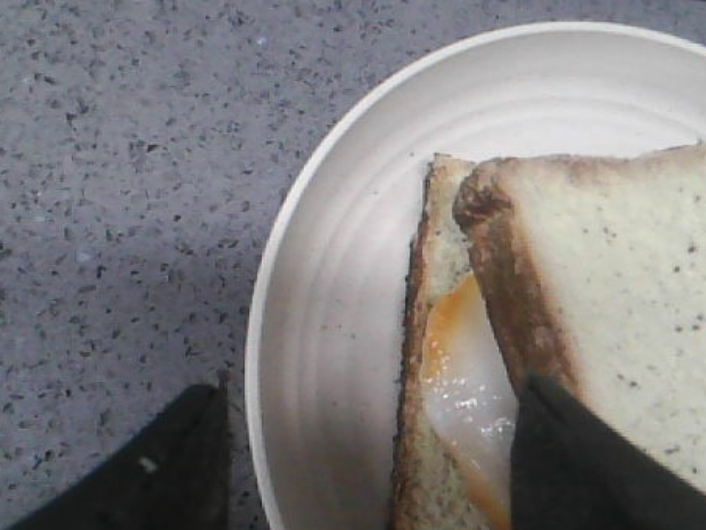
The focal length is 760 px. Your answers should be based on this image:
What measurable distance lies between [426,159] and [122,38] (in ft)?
0.31

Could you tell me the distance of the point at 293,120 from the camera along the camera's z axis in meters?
0.22

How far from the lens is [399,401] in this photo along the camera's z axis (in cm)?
19.2

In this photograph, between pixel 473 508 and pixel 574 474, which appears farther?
pixel 473 508

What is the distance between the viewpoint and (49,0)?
219 mm

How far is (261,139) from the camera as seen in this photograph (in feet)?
0.71

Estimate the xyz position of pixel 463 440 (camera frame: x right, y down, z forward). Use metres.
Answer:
(0.026, 0.041, 0.178)

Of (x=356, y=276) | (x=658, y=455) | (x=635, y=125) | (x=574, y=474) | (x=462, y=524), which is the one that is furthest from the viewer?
(x=635, y=125)

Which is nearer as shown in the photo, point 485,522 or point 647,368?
point 647,368

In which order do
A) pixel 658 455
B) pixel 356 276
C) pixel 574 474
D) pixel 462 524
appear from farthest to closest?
1. pixel 356 276
2. pixel 462 524
3. pixel 658 455
4. pixel 574 474

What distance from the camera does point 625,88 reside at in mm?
224

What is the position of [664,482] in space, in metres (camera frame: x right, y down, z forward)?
(0.034, 0.024, 0.084)

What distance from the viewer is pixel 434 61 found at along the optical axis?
20.1 centimetres

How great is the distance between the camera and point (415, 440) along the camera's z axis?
18.2 centimetres

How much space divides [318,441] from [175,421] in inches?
3.57

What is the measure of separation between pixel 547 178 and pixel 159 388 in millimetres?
107

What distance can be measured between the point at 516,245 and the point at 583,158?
2.8cm

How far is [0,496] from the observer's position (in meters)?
0.18

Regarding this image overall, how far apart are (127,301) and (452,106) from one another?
0.10 metres

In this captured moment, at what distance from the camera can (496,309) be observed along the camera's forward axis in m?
0.17

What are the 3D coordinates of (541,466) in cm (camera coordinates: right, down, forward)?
(2.6, 2.7, 10.4)

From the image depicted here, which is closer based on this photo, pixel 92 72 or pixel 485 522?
pixel 485 522

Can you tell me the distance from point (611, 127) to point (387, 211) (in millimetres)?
75
